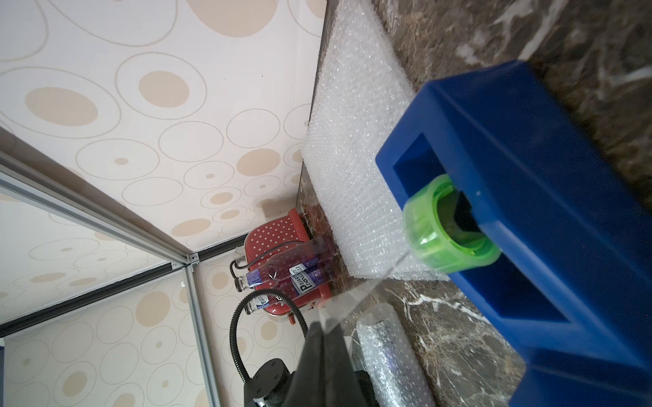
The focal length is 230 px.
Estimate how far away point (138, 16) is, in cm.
23.8
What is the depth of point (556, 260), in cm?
7.6
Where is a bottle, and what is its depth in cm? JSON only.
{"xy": [293, 260], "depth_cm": 48.0}
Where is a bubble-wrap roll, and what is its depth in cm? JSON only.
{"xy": [395, 370], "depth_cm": 28.6}
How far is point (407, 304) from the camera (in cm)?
28.9
